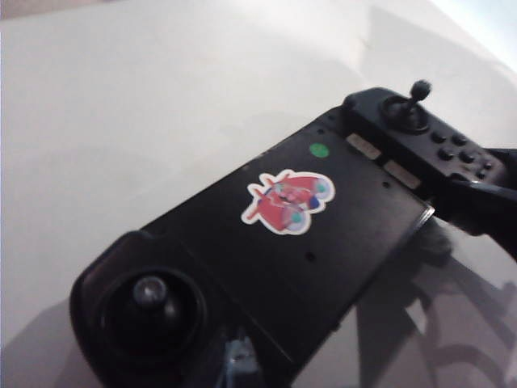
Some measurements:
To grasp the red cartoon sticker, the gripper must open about 1.3 inches.
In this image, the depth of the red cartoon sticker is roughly 6.5 inches.
